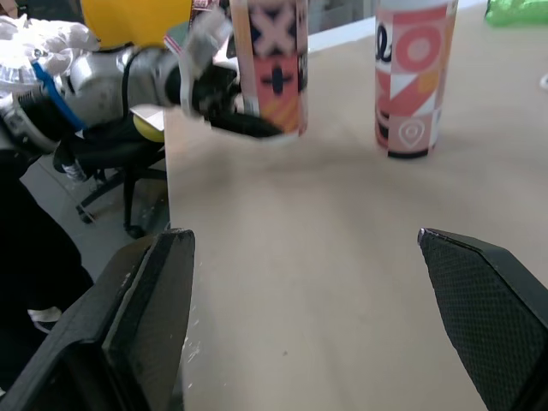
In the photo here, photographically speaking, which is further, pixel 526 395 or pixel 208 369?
pixel 208 369

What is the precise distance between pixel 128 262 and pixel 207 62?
32.2 cm

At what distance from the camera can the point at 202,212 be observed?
35.2cm

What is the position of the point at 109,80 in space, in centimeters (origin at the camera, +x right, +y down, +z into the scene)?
(-18.5, -13.8, 36.5)

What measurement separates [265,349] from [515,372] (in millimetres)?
186

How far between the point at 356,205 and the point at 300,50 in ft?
0.538

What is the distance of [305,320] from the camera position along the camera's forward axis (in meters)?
0.238

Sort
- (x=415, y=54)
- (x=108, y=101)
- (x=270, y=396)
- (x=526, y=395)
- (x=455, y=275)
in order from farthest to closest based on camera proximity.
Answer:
(x=108, y=101)
(x=415, y=54)
(x=270, y=396)
(x=455, y=275)
(x=526, y=395)

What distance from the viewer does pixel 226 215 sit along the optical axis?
342mm

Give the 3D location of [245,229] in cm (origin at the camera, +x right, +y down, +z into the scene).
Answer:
(-3.0, 2.3, 32.2)

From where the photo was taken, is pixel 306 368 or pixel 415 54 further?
pixel 415 54

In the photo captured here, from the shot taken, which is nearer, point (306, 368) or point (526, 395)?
point (526, 395)

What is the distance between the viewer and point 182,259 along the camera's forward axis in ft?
0.286

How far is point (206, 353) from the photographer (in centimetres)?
23.4

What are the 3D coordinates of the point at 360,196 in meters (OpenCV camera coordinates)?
(0.081, -0.009, 0.323)

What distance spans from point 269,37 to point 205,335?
268 mm

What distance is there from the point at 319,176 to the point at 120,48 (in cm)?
27.2

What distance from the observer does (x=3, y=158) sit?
0.363 metres

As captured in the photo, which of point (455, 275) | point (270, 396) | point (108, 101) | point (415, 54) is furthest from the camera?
point (108, 101)

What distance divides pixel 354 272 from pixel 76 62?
373 mm

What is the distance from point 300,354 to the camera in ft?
0.722

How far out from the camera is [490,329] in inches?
2.72

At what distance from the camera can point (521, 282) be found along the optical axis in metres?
0.065
